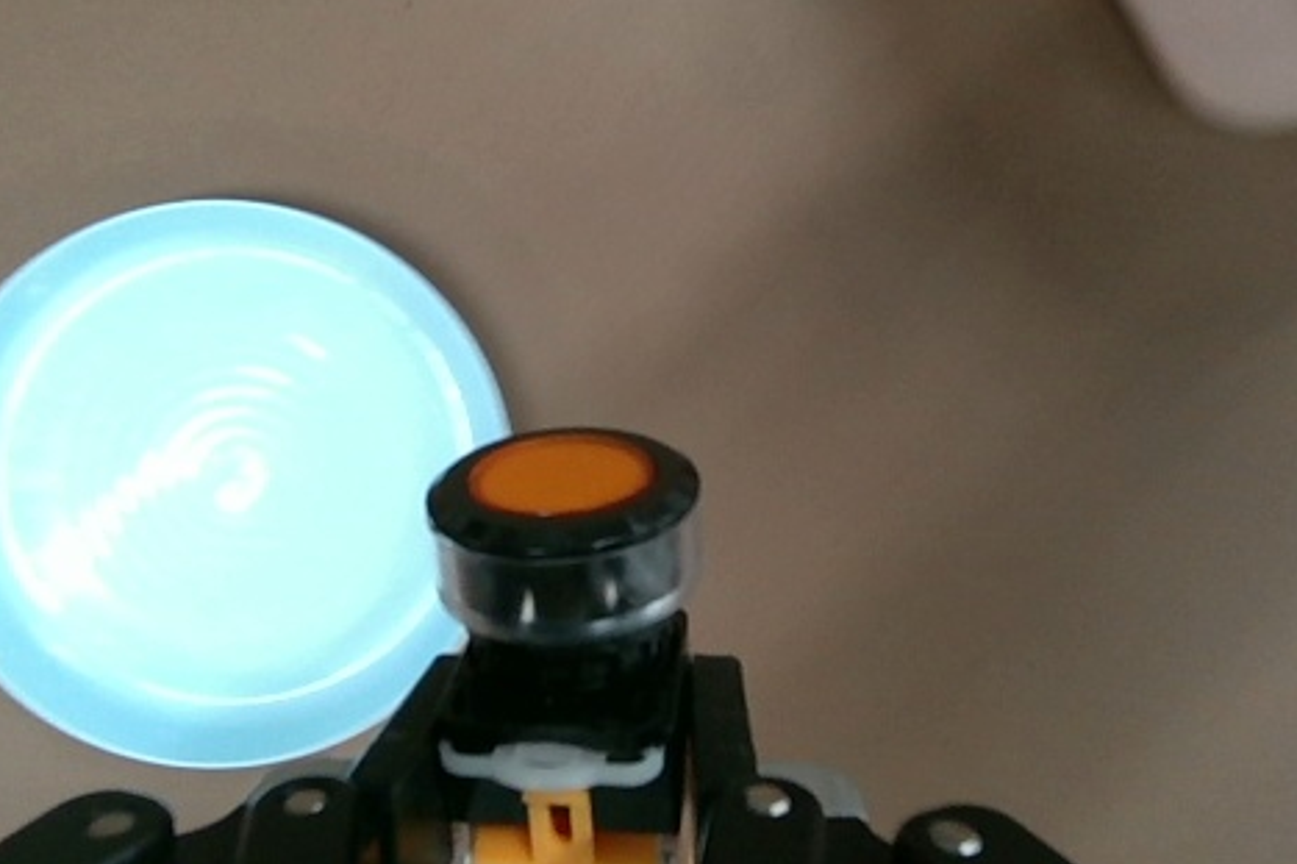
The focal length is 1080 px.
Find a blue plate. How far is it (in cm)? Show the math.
Position in the image: (162, 501)
Opposite edges: (135, 759), (266, 205)
Size in the image = √((266 - 135)² + (759 - 205)²) = 569 px
Physical size ≈ 18.4 cm
Depth = focal length · physical size / size in the image = 1080 · 18.4 / 569 = 34.9 cm
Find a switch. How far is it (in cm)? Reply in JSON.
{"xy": [565, 595], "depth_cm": 12.4}
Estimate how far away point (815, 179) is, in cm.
38.9
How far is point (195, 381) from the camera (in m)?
0.355
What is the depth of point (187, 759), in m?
0.347
